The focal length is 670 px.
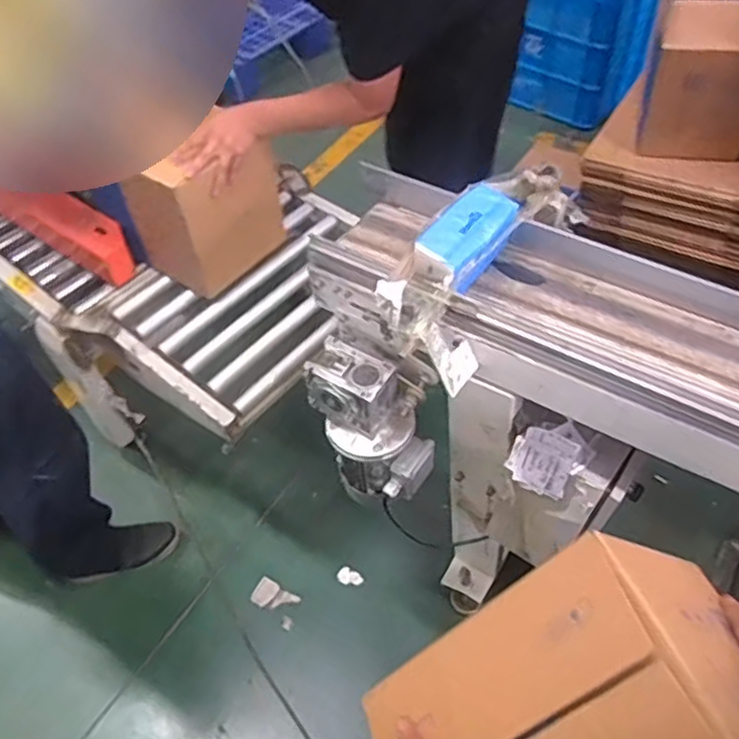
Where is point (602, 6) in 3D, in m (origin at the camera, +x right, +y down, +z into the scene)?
(0.795, -1.232, 2.387)

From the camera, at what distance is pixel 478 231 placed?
88.5 cm

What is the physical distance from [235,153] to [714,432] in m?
0.939

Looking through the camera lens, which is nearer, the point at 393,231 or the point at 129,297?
the point at 393,231

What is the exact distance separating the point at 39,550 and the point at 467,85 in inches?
51.20

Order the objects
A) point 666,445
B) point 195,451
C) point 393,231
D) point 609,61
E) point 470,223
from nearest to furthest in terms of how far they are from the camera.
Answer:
point 666,445 → point 470,223 → point 393,231 → point 195,451 → point 609,61

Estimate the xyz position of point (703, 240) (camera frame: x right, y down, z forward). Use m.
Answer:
(0.836, -0.319, 1.706)

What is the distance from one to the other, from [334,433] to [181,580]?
756 millimetres

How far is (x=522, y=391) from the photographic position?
901mm

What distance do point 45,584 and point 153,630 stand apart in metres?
0.275

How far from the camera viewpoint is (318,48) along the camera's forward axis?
2.390 meters

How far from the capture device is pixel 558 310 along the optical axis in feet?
2.937

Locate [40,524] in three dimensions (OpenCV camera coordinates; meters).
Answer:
(-0.649, 0.307, 1.312)

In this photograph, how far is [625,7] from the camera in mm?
2383

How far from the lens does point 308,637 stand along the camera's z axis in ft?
4.705

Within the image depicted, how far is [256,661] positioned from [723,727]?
111.8 cm

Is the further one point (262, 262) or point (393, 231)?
point (262, 262)

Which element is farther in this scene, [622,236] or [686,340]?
[622,236]

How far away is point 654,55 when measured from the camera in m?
1.585

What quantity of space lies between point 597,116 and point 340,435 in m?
2.139

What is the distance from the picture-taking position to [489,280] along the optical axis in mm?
947

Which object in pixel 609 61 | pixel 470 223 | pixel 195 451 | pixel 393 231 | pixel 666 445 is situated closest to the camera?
pixel 666 445

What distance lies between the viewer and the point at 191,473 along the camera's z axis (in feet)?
5.791
